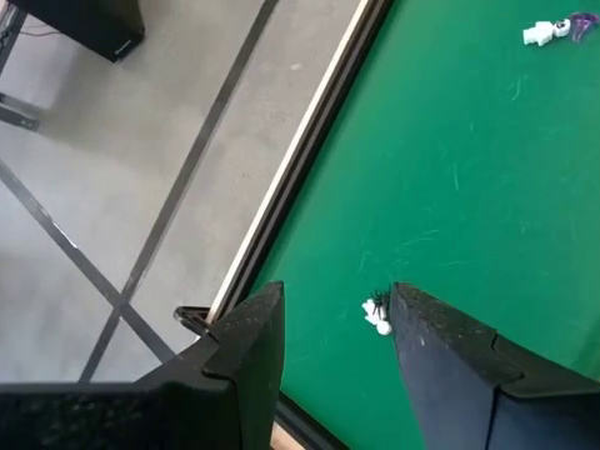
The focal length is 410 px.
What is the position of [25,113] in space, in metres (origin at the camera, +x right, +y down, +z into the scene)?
(-1.755, -0.716, 2.581)

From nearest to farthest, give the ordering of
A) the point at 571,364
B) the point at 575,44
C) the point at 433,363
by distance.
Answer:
the point at 433,363
the point at 571,364
the point at 575,44

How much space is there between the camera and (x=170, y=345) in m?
1.628

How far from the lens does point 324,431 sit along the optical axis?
1.280ft

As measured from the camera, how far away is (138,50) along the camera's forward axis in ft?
6.853

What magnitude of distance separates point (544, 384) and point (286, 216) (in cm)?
40.7

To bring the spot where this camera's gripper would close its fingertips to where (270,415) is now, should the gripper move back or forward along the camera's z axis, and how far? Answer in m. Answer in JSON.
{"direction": "back", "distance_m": 0.024}

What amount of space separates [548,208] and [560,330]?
99 millimetres

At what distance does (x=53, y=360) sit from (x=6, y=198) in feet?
3.807

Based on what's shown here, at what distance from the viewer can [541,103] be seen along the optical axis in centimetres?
35.1

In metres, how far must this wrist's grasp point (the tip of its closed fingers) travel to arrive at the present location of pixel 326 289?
0.316

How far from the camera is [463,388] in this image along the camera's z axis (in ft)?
0.223

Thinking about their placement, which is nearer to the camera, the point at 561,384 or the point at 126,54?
the point at 561,384

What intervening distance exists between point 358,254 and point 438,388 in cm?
33.5

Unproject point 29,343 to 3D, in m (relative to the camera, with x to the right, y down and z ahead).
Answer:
(-1.448, 0.632, 2.147)

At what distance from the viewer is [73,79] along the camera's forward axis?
2.359 metres

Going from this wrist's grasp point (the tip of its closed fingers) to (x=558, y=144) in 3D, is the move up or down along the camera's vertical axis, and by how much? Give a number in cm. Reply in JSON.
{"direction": "up", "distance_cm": 8.8}

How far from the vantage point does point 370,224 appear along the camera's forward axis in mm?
410

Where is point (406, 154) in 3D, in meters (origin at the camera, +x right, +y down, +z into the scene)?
(0.107, -0.070, 0.404)

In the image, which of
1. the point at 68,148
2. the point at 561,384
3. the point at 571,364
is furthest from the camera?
the point at 68,148

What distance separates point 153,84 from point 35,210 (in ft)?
3.528

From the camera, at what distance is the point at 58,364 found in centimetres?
199.0

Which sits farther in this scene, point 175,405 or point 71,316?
point 71,316

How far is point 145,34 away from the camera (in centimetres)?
207.9

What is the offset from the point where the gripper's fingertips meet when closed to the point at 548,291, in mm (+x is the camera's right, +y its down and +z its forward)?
(190, 34, 214)

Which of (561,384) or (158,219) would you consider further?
(158,219)

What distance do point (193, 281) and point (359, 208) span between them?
1328 millimetres
